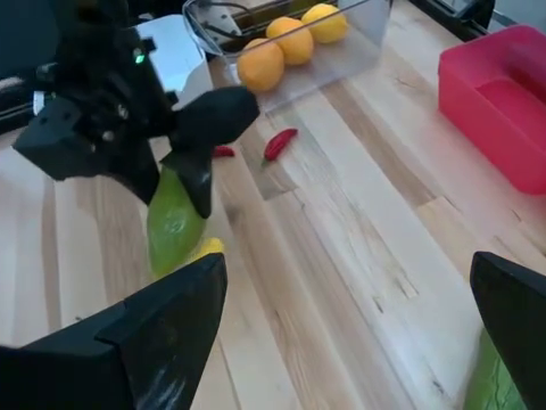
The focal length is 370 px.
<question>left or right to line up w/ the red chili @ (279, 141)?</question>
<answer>left</answer>
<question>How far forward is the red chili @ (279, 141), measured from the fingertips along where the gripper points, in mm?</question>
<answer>343 millimetres</answer>
